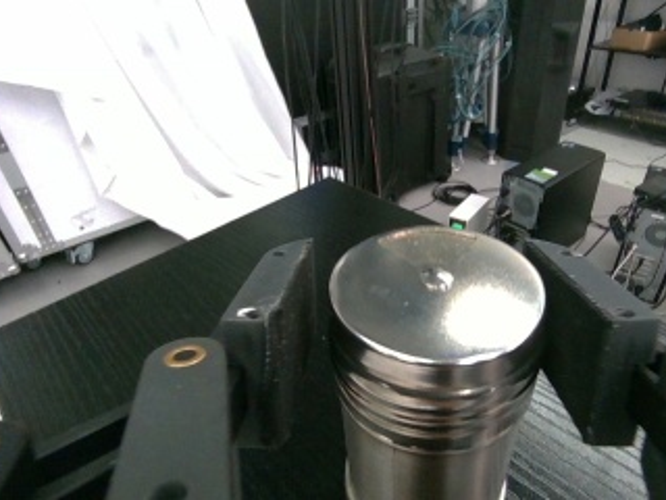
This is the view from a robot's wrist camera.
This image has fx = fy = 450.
Relative to the surface at column 23, row 348, the surface at column 40, row 236 is further back by 4.9 ft.
The surface at column 53, row 251 appears at a camera distance of 5.6 ft.
The distance from the surface at column 404, row 155 to the surface at column 227, row 136 is 2.5 ft.
A string stretched from the surface at column 53, row 251 to the surface at column 506, row 111 would measure 6.8 ft.
A string stretched from the surface at column 40, row 236 to the surface at column 386, row 101 would measure 4.4 ft.
Looking at the surface at column 506, row 111 and the surface at column 386, row 101, what sits nearer the lens is the surface at column 386, row 101.
The depth of the surface at column 404, row 155 is 6.5 ft.
